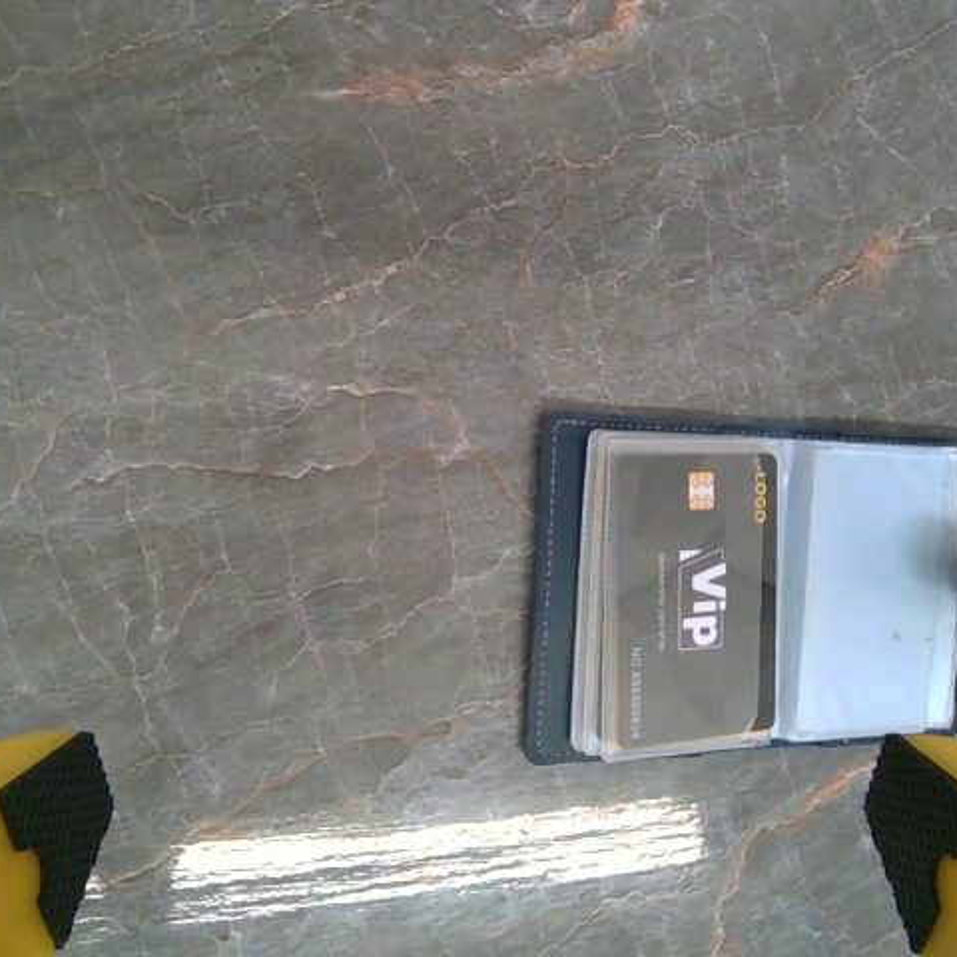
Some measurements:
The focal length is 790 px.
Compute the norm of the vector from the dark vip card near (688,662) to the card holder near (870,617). 6.7 centimeters
